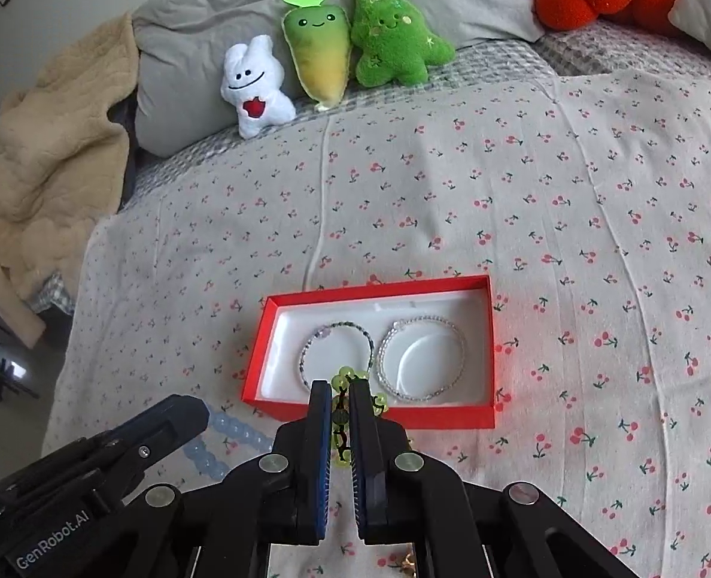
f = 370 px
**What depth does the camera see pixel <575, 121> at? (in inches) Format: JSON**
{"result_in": 13}

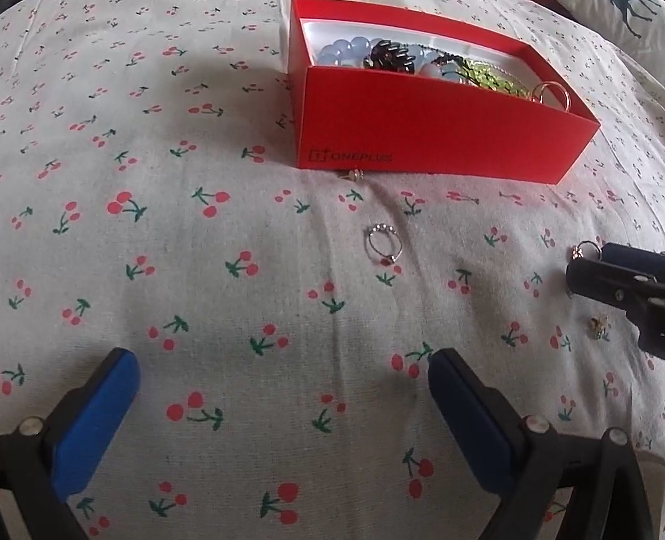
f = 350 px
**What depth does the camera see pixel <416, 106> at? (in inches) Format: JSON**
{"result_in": 5}

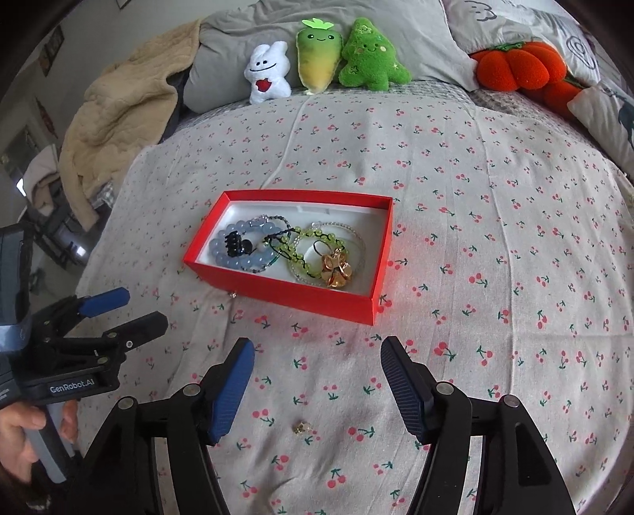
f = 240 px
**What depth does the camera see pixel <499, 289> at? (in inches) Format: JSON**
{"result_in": 7}

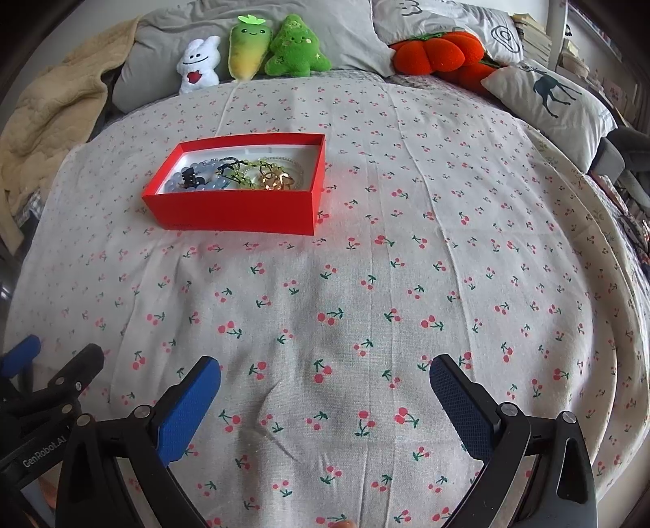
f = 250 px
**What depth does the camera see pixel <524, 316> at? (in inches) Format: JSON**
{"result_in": 7}

